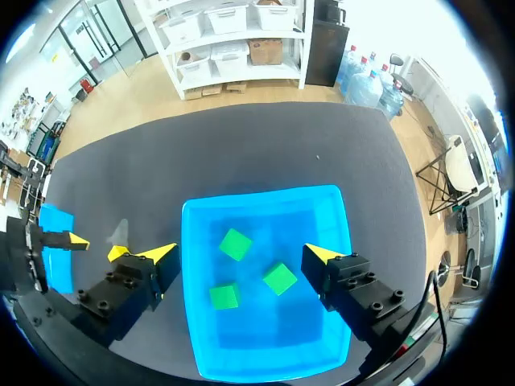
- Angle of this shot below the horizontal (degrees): 72°
